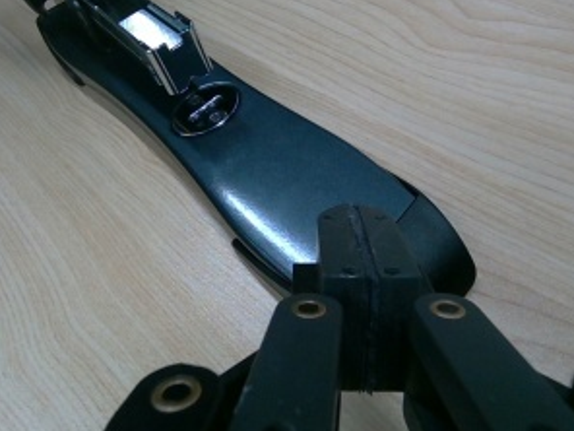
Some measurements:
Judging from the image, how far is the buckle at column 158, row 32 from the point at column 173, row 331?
Around 96 millimeters, point to point.
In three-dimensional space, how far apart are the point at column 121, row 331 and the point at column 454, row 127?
Best guess: 133 millimeters.
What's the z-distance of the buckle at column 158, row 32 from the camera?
It's 140 millimeters away.
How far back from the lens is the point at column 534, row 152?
It's roughly 137 millimeters from the lens.
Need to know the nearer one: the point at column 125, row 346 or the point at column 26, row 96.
It's the point at column 125, row 346.
